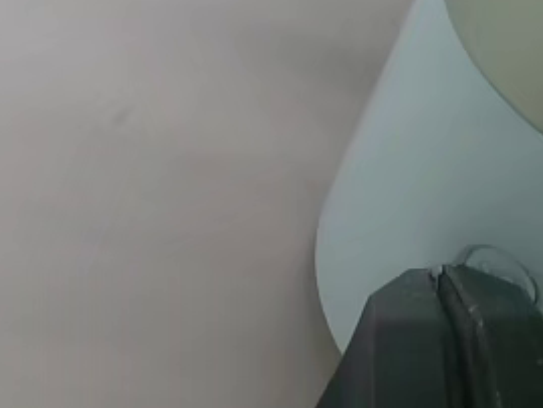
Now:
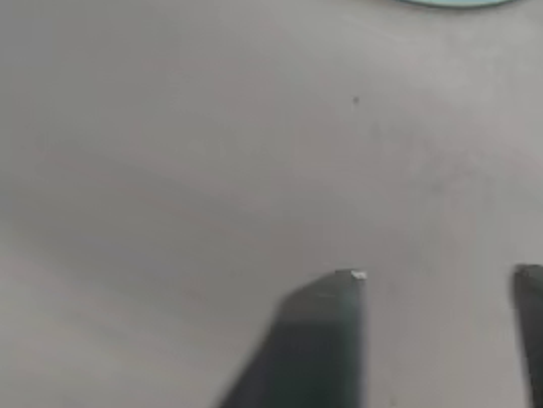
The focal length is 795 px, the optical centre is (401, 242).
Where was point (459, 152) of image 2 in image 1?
out of view
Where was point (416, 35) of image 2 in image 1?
hidden
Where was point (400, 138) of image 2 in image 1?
out of view
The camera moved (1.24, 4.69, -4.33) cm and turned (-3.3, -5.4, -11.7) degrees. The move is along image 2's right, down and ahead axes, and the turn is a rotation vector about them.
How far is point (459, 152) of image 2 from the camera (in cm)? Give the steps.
Match in image 1: out of view, so can't triangulate
Depth by eye ≈ 16.9 cm
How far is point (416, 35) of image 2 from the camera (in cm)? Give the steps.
Match in image 1: hidden, so can't triangulate
Depth by eye ≈ 18.6 cm
